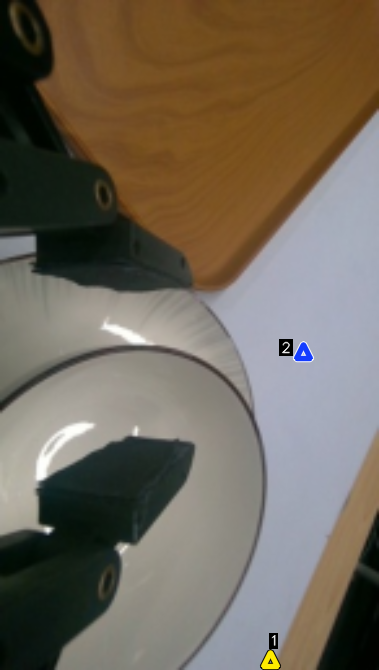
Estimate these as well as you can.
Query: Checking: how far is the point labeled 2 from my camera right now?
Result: 10.6 in
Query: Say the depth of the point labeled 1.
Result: 9.8 in
